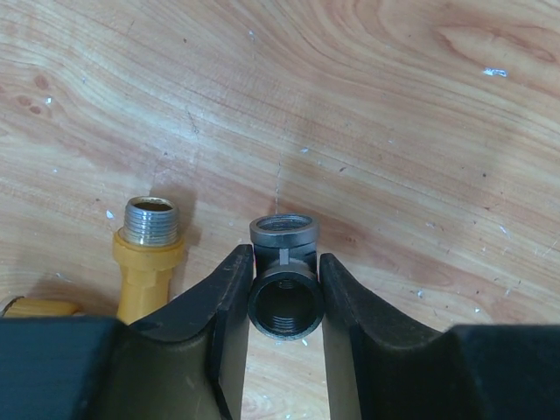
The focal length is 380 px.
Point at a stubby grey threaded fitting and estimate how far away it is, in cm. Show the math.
Location: (151, 212)
Edges: (124, 221), (178, 221)
Size in pixels = 178 - 124 = 54 px
Actual size ≈ 2.0 cm
Distance from the camera = focal length × actual size / size in pixels = 380 × 2.0 / 54 = 14.1 cm
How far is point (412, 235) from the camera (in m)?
0.166
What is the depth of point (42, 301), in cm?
16.0
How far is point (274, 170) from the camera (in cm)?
15.9
